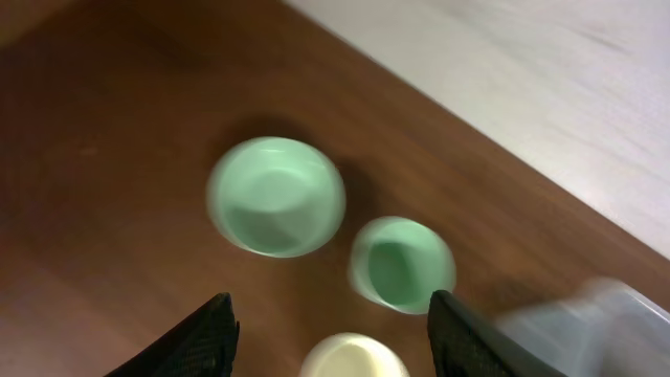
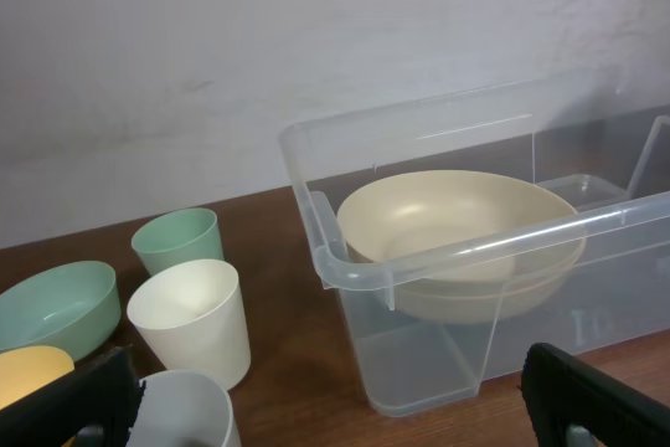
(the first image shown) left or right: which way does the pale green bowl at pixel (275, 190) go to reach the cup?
right
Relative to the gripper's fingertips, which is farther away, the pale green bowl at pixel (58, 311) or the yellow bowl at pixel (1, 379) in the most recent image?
pale green bowl
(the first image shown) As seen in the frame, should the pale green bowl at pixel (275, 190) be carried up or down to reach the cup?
down
